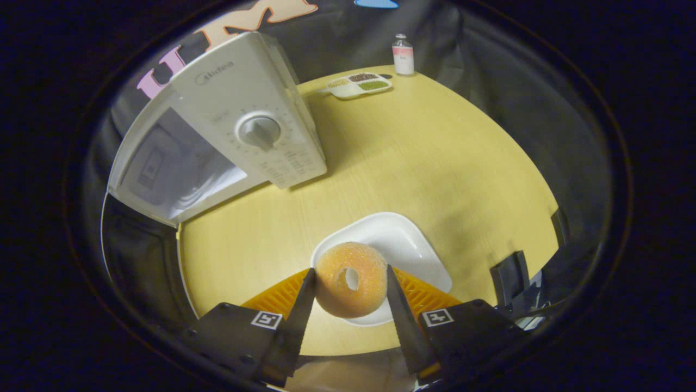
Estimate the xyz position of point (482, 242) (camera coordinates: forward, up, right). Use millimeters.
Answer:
(166, -60, 170)

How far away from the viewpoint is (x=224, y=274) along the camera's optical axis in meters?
0.21

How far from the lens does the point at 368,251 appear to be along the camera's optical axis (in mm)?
135

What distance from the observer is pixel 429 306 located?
0.248 feet

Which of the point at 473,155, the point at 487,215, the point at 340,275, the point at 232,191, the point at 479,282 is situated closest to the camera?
the point at 340,275

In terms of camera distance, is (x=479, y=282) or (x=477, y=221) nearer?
(x=479, y=282)

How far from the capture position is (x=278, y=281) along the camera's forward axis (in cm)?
19.8

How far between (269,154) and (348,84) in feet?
1.14

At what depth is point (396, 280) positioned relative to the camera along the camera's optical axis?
4.51 inches

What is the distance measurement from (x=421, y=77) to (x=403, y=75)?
54 millimetres

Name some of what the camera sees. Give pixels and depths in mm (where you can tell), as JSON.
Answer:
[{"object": "white microwave", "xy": [229, 92], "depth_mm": 88}, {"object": "divided seasoning tray", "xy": [355, 84], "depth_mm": 348}, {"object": "sugared doughnut", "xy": [333, 283], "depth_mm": 120}, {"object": "small bottle", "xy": [403, 54]}, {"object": "white plate", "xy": [404, 239], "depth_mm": 189}]

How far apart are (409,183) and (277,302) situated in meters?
0.21

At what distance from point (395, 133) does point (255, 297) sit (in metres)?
0.30

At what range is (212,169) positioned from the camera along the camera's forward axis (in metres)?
0.26

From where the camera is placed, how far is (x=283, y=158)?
7.44 inches

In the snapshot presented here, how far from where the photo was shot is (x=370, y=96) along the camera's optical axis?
1.078 ft

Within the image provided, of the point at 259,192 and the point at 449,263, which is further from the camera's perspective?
the point at 259,192

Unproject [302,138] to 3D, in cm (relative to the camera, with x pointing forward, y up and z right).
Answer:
(17.3, 7.6, -5.0)
